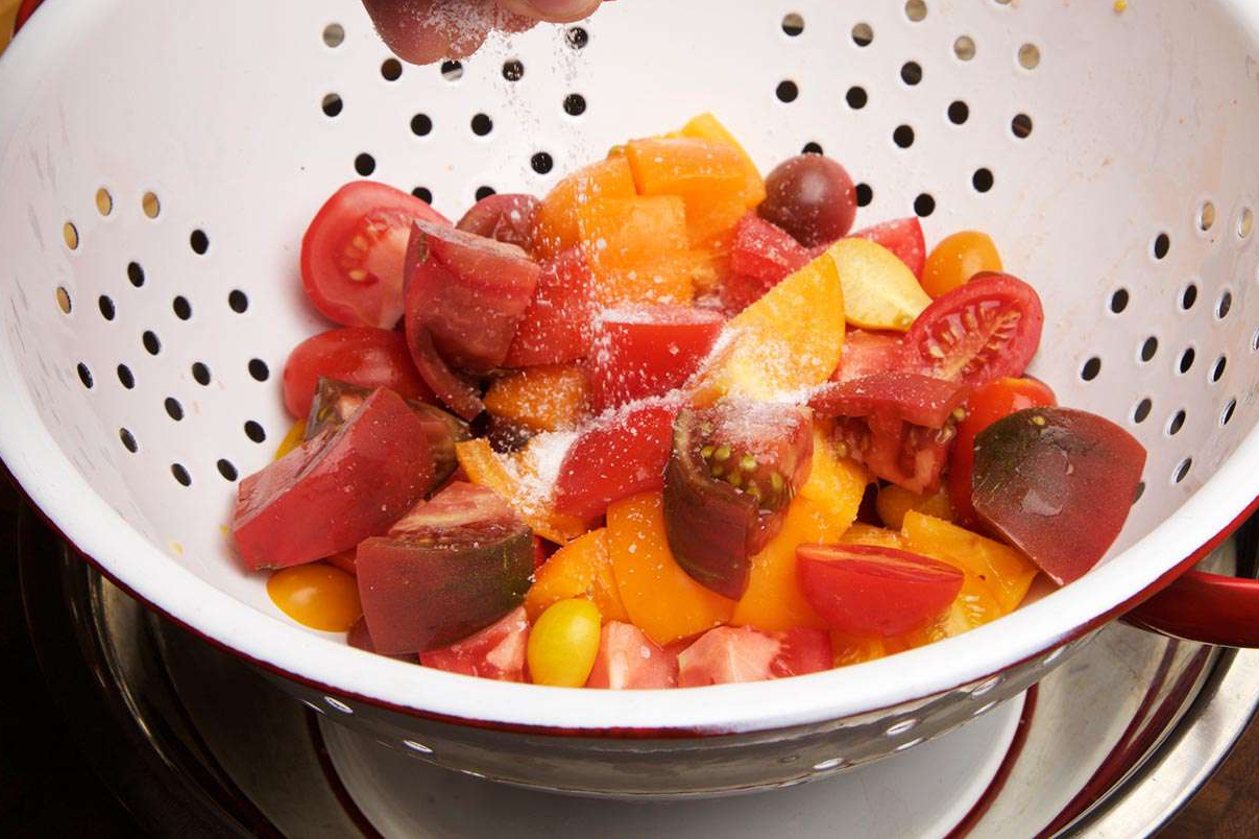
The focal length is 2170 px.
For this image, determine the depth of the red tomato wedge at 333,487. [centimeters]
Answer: 44.2 centimeters.
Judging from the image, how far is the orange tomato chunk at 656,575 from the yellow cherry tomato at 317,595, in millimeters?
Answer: 73 millimeters.
